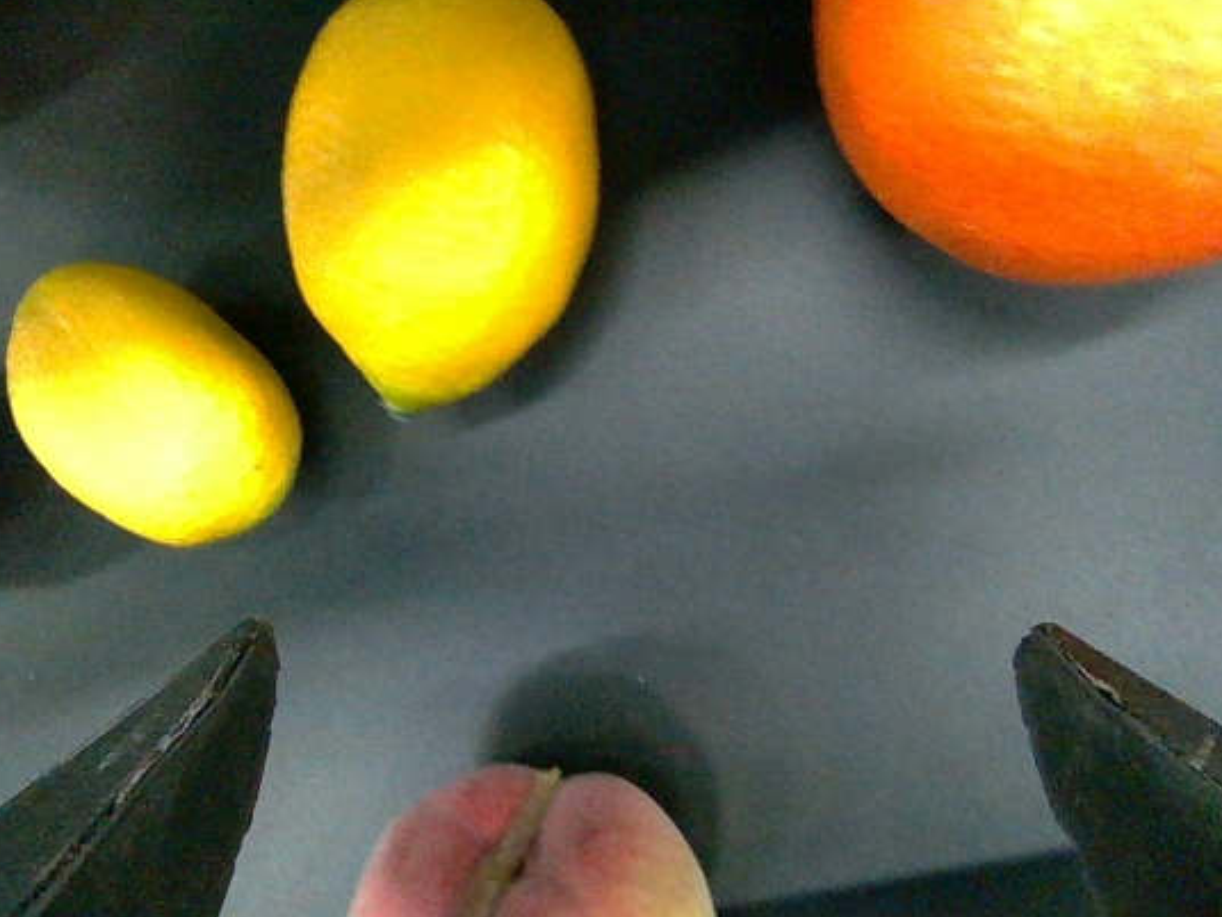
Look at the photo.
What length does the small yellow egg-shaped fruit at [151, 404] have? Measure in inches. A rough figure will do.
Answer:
3 in.
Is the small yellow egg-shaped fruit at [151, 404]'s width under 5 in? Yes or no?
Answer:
Yes.
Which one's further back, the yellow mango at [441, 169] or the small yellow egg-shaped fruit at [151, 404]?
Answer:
The small yellow egg-shaped fruit.
